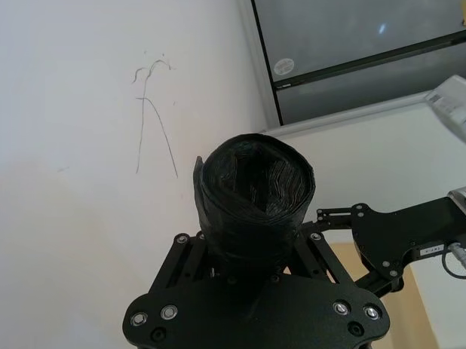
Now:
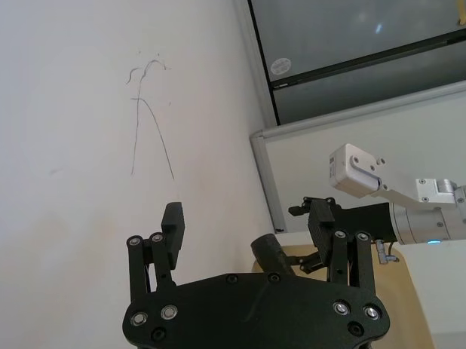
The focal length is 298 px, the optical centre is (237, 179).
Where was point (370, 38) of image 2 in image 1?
[373, 39]
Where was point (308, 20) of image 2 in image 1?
[311, 21]
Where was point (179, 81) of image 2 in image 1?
[184, 81]
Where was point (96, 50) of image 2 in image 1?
[102, 50]
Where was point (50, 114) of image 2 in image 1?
[57, 112]
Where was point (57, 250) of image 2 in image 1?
[64, 247]
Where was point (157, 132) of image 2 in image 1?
[162, 131]
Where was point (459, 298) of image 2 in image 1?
[462, 299]
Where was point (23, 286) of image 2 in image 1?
[32, 281]
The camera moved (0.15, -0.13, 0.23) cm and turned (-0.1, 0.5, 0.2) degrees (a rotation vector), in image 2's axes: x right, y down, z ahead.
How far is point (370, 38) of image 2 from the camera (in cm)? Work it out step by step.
Match in image 1: (373, 39)
Lens distortion: small
Without the rotation = (373, 39) rotated by (0.1, -0.5, -0.2) degrees = (369, 38)
Parallax in x = 369 - 370 = -1 px, too small to triangulate
Depth ~ 123.1 cm
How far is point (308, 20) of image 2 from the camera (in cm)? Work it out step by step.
Match in image 1: (311, 21)
Lens distortion: small
Without the rotation = (311, 21) rotated by (0.1, -0.5, -0.2) degrees = (308, 20)
Parallax in x = 308 - 308 = 0 px, too small to triangulate
Depth ~ 123.3 cm
